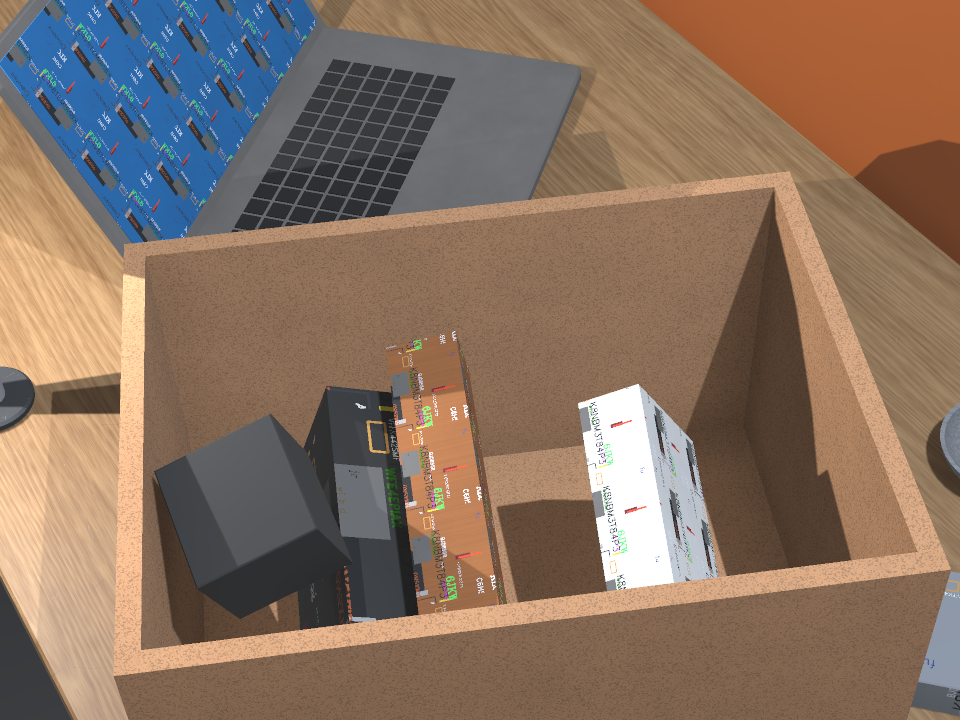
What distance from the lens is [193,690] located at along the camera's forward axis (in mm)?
787

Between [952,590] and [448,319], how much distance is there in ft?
1.158

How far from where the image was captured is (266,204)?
4.307 ft

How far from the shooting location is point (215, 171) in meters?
1.320

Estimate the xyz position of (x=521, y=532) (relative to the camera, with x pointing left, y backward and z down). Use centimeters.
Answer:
(-2.7, -109.3, 11.4)

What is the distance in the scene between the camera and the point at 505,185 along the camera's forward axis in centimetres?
132.2

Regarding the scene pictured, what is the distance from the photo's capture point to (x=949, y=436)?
44.25 inches

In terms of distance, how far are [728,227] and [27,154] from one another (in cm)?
65.3

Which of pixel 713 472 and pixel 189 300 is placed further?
pixel 713 472

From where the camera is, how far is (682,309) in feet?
3.476

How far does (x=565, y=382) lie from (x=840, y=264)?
0.953 feet

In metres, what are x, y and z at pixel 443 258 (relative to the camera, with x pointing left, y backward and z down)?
(0.022, -1.000, -0.061)

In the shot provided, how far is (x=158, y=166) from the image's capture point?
126.2cm

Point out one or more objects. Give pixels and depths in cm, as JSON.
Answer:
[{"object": "box", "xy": [443, 477], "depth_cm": 92.4}]

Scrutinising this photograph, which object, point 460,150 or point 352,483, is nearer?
point 352,483

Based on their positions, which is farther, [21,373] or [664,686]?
[21,373]

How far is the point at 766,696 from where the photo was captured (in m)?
0.859

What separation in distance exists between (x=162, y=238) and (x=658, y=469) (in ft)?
1.639
